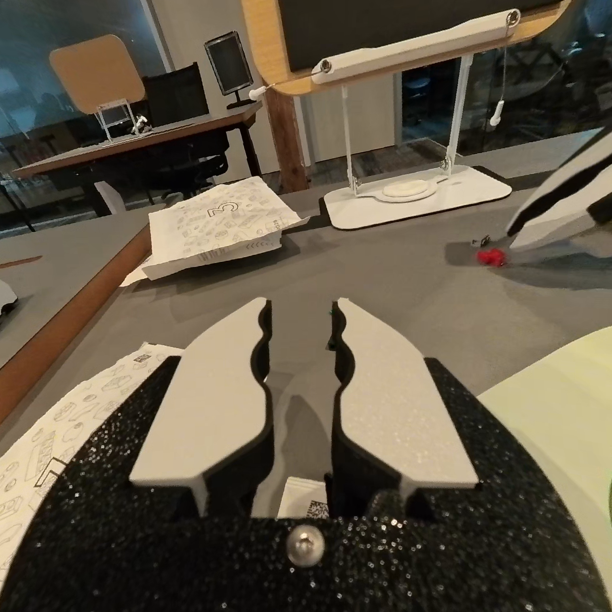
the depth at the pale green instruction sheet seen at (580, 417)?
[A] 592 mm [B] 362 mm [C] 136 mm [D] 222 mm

C

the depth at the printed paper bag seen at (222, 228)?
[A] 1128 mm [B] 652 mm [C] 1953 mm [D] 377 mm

D

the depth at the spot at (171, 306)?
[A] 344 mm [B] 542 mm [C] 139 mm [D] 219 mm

A

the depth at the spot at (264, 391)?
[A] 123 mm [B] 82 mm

B

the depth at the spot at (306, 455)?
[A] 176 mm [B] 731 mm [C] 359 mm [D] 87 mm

A

